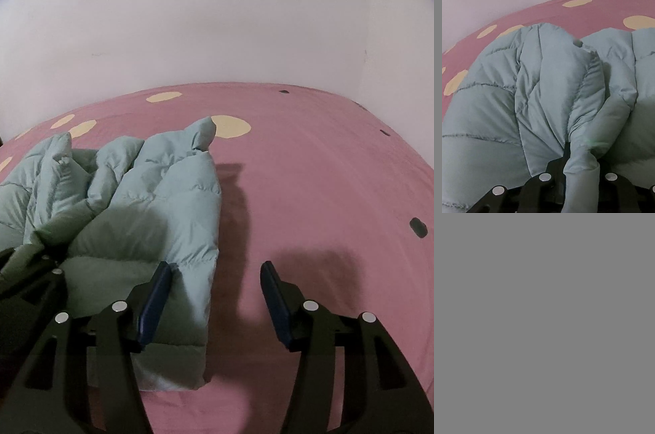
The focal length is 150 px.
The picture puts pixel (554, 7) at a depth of 48.9 cm.
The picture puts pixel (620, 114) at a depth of 10.4 cm.
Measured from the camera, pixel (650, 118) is 10.2 cm away.
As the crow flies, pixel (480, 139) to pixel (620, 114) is 11.8 cm.
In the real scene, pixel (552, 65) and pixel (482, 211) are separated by 11.4 cm, point to point.
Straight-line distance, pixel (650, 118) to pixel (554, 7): 54.8 cm.
